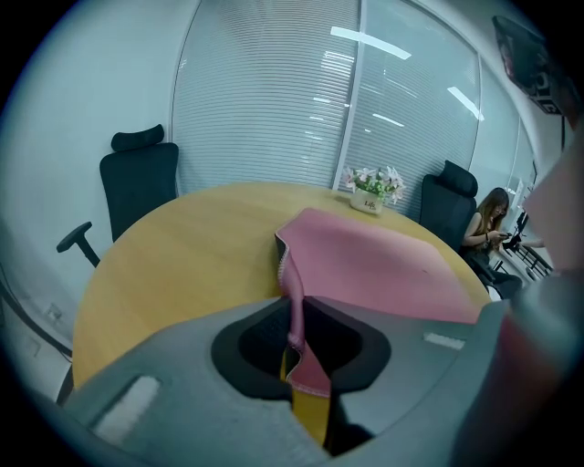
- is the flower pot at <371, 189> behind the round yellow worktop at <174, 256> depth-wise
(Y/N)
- Y
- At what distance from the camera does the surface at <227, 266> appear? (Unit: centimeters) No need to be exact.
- The depth is 20 centimeters.
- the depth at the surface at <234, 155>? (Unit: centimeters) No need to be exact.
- The surface at <234, 155> sits about 70 centimeters away.
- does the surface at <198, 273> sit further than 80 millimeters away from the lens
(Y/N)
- Y
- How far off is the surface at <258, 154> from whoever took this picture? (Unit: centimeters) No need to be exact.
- It's roughly 70 centimeters from the lens.
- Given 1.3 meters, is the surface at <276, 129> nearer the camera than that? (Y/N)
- Y
